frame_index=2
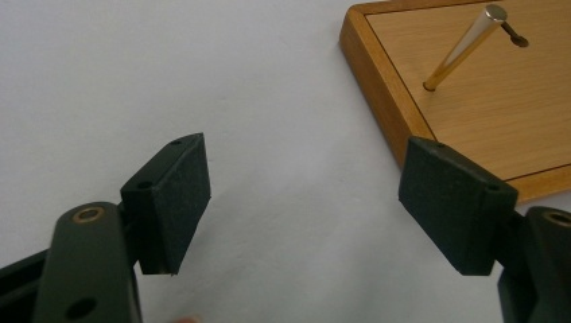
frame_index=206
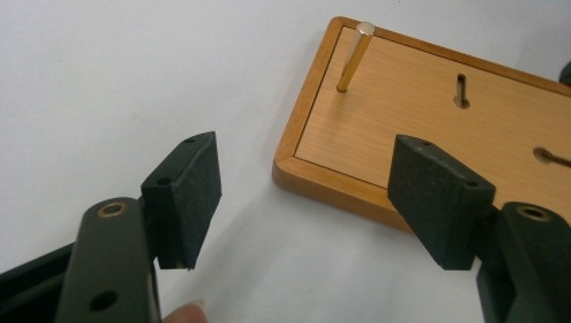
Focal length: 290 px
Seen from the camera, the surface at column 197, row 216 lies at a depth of 8.5 cm.
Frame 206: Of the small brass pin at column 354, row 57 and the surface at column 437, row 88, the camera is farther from the surface at column 437, row 88.
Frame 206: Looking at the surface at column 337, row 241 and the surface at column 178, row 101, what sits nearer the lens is the surface at column 337, row 241.
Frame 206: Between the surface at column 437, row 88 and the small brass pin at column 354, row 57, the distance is 5.9 cm.
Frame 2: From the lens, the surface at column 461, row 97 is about 13.6 cm away.
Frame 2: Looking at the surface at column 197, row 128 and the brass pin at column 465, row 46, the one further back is the surface at column 197, row 128.
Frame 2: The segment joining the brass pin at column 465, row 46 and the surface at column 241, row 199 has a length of 10.7 cm.
